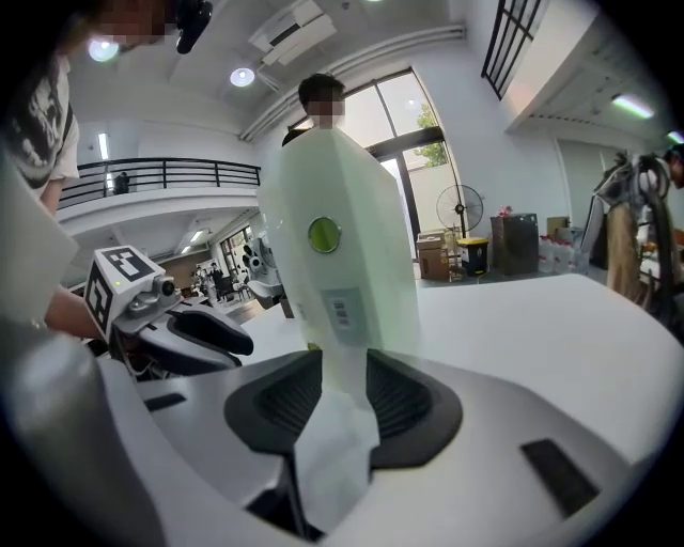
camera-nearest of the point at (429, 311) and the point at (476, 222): the point at (429, 311)
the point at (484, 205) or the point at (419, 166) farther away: the point at (419, 166)
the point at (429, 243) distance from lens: 2.3 m
